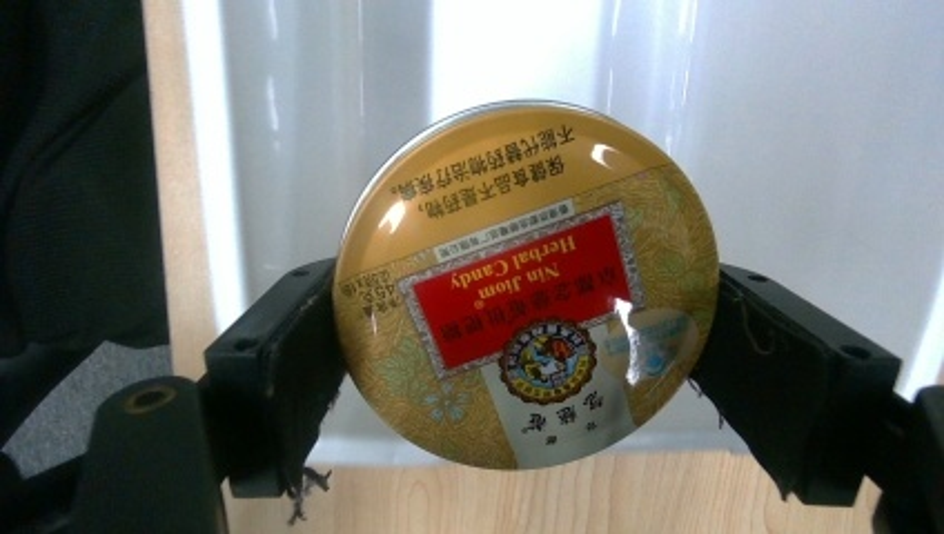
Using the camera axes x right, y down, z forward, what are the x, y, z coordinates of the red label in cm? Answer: 1.4, 0.2, 7.9
